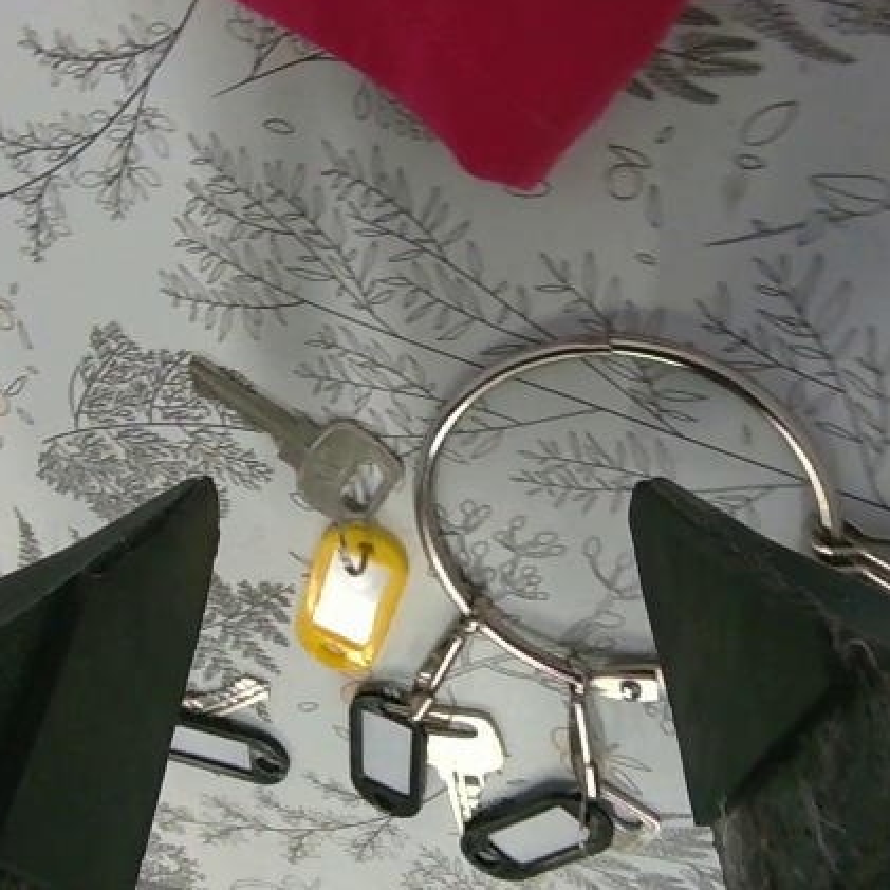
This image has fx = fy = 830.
Question: If a laser pointer's dot moved from the yellow tag at (360, 571) to the black key tag at (529, 836) on a screen displaying this picture, would it travel left or right?
Options: left | right
Answer: right

Question: Which way in the image should the black key tag at (529, 836) be dragged so it ends up nearer the yellow tag at (360, 571), right or left?
Options: right | left
Answer: left

